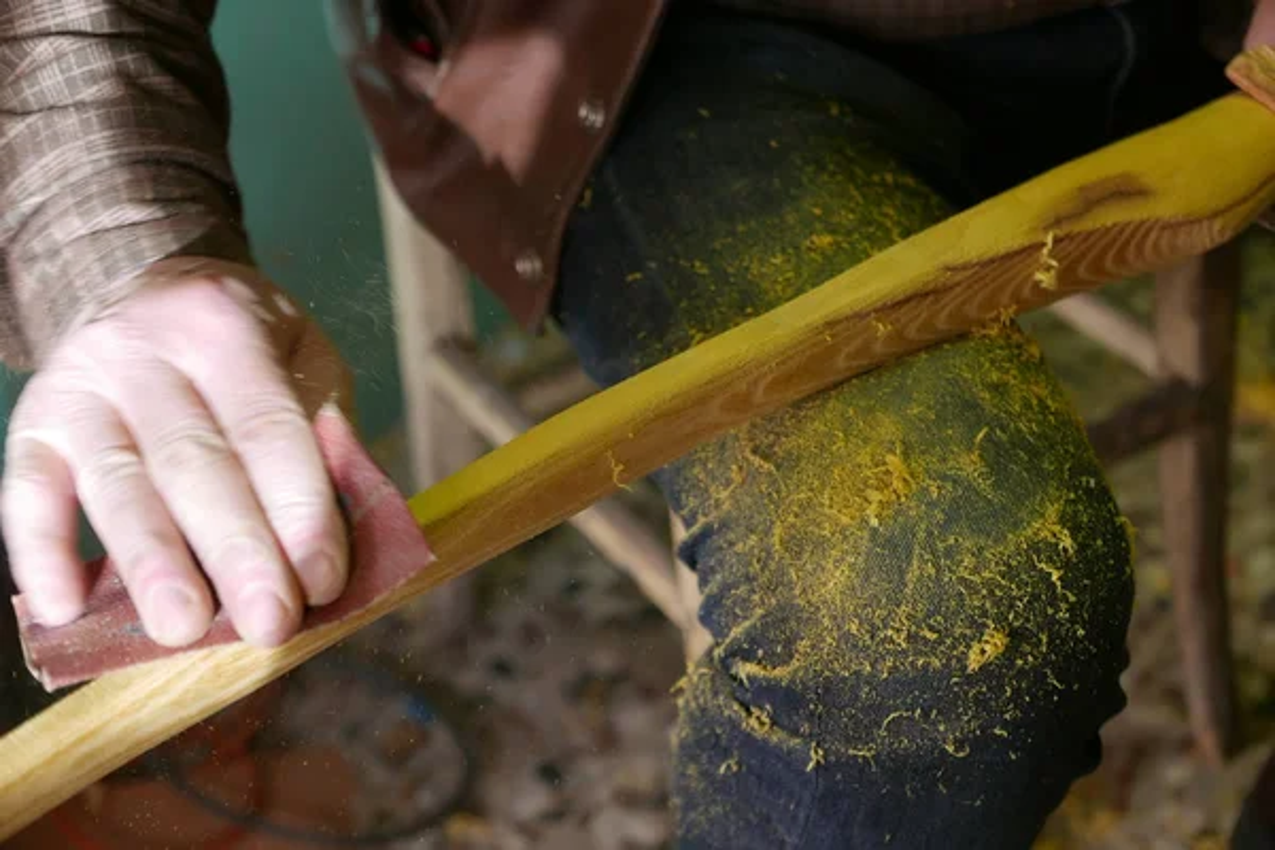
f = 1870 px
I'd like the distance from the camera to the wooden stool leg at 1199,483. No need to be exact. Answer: ~0.96 m
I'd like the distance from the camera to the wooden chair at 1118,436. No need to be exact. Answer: ~0.90 m
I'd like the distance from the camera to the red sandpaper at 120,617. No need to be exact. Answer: ~0.52 m
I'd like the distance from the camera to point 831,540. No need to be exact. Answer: ~0.63 m
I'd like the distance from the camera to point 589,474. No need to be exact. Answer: ~0.58 m
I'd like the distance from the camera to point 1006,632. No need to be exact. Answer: ~0.61 m
